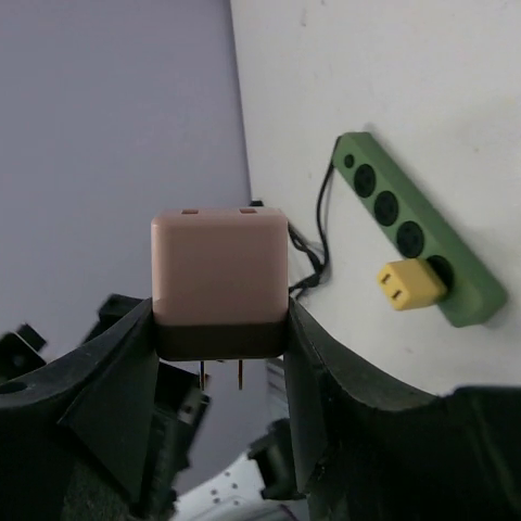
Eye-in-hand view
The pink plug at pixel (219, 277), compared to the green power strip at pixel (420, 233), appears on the left side in the image.
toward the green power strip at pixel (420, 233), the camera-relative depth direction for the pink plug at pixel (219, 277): farther
